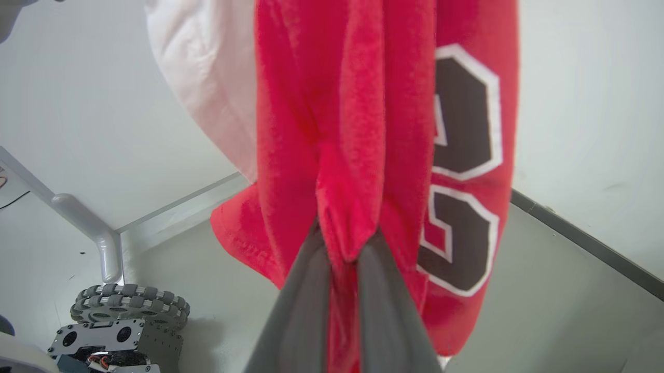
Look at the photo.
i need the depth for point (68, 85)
45.2 cm

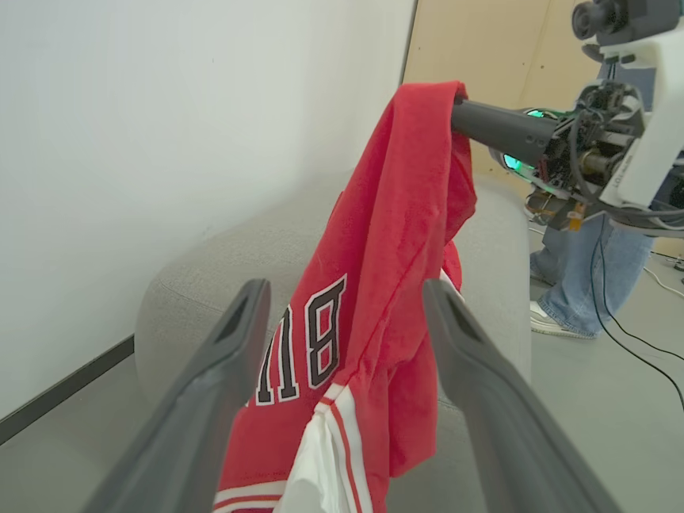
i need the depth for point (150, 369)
61.9 cm

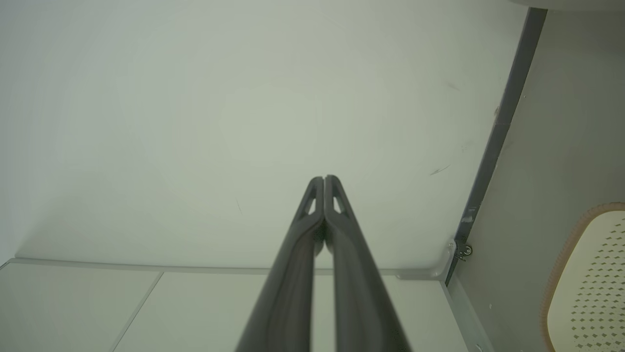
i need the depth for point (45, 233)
103.1 cm

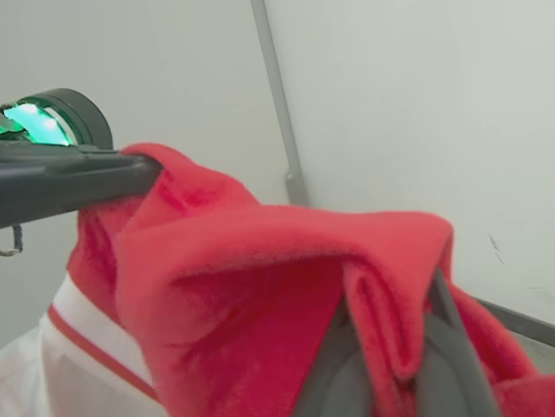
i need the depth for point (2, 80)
80.0 cm

